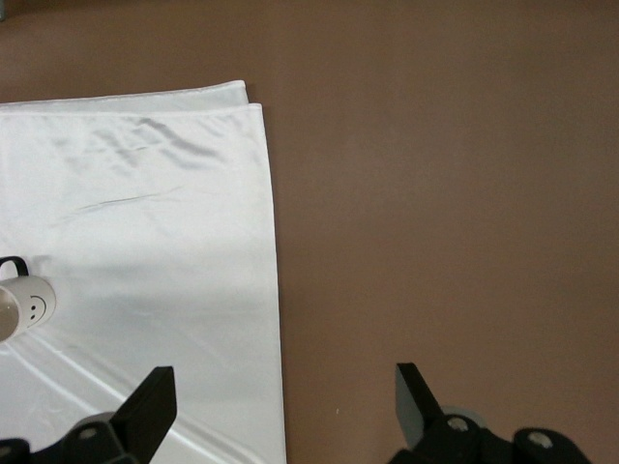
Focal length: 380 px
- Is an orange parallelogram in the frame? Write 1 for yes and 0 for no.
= 0
